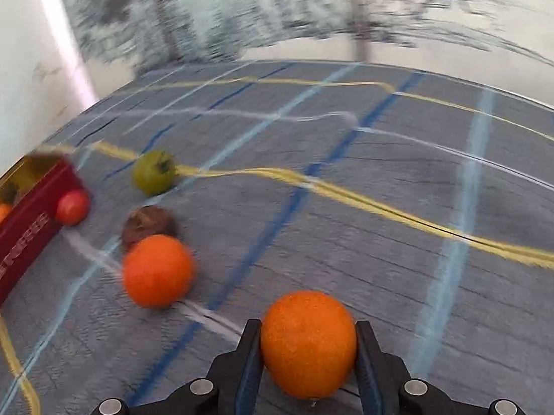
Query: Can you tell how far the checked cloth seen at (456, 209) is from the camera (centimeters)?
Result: 18.2 centimeters, roughly.
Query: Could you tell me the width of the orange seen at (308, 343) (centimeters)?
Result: Roughly 3.3 centimeters.
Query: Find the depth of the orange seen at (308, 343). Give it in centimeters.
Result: Depth: 9.7 centimeters.
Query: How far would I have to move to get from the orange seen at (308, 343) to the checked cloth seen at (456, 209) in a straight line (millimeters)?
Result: ~140 millimeters
